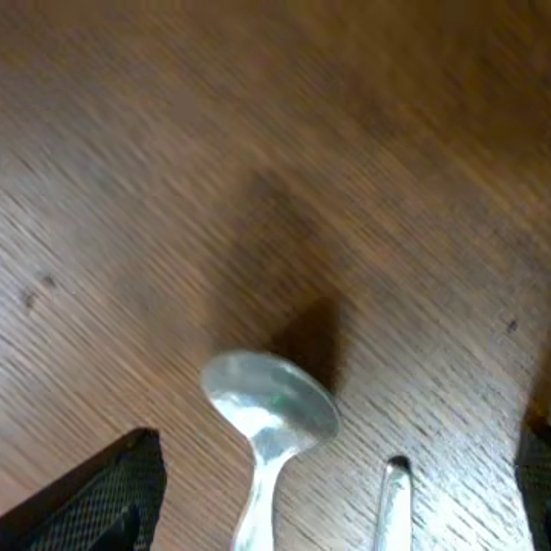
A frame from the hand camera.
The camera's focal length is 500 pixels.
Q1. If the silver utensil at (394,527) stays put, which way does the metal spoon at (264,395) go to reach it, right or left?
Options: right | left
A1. right

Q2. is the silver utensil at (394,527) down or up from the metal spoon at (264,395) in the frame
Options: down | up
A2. down

